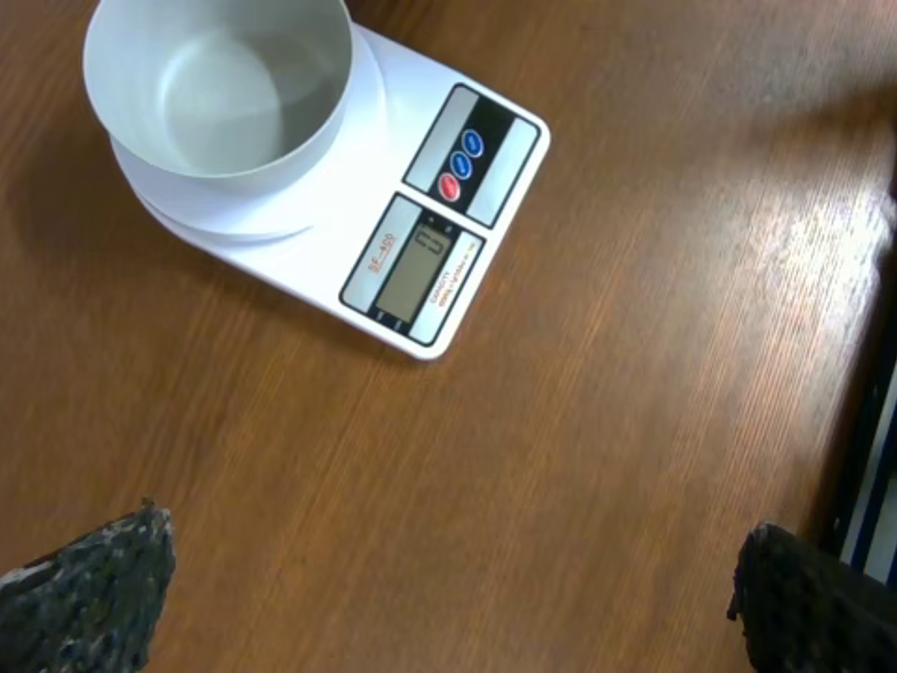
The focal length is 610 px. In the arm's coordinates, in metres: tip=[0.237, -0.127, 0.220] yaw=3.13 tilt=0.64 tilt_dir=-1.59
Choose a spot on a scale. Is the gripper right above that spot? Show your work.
Scale: pixel (374, 240)
Where the gripper would land: (459, 482)
Error right in the picture ≈ -0.046 m
Error up in the picture ≈ 0.126 m
Picture right, in the arm's axes = (cos(yaw), sin(yaw)) = (cos(3.13), sin(3.13)) = (-1.000, 0.012)
Picture up, in the arm's axes = (-sin(yaw), cos(yaw)) = (-0.012, -1.000)
Move = error right * picture right + error up * picture up = -0.046 * (-1.000, 0.012) + 0.126 * (-0.012, -1.000) = (0.044, -0.127) m
Target = tip + move = (0.237, -0.127) + (0.044, -0.127) = (0.281, -0.254) m
Distance to move = sqrt(0.044^2 + (-0.127)^2) = 0.134 m
Lined up (within 0.02 m)? 0.134 >= 0.02, so no
